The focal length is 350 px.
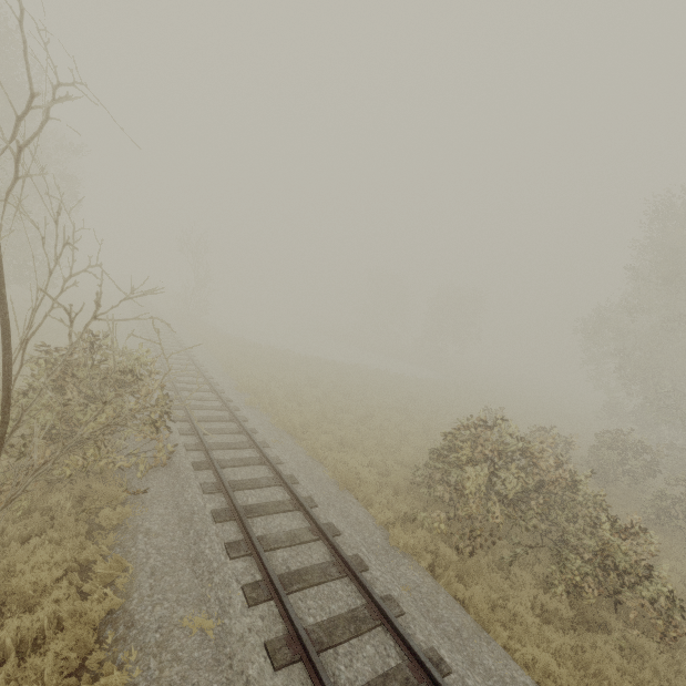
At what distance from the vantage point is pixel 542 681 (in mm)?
6165

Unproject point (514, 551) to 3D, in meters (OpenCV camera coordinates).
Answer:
(4.49, 5.47, 9.36)

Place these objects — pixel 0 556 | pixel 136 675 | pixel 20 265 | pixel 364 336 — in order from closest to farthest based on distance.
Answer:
pixel 136 675
pixel 0 556
pixel 20 265
pixel 364 336

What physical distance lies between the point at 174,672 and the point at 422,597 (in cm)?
444

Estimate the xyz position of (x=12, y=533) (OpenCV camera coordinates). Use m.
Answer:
(-5.98, 3.46, 6.40)

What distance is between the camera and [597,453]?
1625 cm

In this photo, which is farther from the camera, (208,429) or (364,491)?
(208,429)

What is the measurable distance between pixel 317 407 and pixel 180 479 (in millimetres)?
9222

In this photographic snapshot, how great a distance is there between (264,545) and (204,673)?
90.4 inches

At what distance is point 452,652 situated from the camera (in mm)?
5844

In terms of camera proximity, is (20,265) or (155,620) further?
(20,265)

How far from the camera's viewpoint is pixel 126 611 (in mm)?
5407

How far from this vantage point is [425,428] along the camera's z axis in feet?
60.3

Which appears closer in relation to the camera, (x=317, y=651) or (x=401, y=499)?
(x=317, y=651)

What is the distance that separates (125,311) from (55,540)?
1039 inches

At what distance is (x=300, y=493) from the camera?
917 cm

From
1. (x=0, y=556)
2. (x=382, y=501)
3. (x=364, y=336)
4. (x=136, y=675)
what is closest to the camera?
(x=136, y=675)

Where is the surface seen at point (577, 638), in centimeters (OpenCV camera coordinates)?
(481, 608, 735)

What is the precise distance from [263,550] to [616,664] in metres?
6.62

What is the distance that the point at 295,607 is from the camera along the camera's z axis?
5856mm

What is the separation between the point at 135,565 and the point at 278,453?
17.0 ft

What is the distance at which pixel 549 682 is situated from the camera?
18.9 ft
